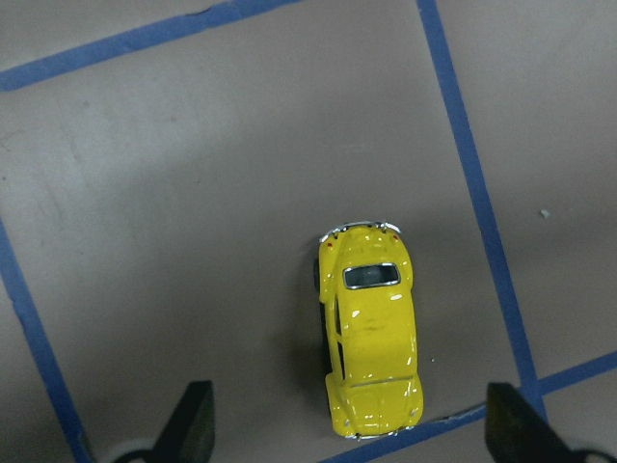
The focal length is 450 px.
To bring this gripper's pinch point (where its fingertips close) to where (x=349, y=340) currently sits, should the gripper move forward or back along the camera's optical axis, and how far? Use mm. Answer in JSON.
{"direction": "forward", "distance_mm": 44}

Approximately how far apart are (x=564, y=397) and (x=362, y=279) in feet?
0.491

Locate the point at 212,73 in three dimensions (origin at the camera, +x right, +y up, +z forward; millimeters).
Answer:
(-49, 79, 223)

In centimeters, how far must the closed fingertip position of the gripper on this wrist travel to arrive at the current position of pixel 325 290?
6.5

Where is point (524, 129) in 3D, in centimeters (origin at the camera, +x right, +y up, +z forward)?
(11.4, 5.5, 23.9)

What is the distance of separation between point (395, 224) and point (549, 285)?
9.4cm

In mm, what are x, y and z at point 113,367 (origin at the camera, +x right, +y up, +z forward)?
(-102, -69, 231)

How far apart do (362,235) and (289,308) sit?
56mm

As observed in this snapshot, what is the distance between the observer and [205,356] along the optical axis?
23.5 cm

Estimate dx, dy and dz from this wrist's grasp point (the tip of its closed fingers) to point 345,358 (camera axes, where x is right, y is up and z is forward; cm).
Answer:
(0.3, 0.0, 4.6)

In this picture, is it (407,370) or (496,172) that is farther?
(496,172)

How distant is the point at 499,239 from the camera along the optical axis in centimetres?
24.3

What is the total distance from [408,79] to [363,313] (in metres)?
0.122

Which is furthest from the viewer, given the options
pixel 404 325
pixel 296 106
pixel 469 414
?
pixel 469 414

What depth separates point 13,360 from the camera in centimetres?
22.6

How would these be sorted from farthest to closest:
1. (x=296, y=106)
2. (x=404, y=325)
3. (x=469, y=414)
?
(x=469, y=414), (x=296, y=106), (x=404, y=325)

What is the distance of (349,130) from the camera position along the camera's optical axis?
0.758ft

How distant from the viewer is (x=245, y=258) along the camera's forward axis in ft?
0.763

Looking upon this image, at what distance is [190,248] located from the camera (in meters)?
0.229

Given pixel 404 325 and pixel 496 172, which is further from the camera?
pixel 496 172

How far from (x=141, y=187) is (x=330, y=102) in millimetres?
105

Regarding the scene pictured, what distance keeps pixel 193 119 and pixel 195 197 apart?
0.039 metres

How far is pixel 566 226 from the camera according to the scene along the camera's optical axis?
246 millimetres

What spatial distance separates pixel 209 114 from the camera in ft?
0.736

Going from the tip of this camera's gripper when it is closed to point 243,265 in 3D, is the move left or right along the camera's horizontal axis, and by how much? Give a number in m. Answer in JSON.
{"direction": "left", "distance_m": 0.048}

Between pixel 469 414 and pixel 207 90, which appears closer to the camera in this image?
pixel 207 90

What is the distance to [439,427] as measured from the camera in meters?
0.251
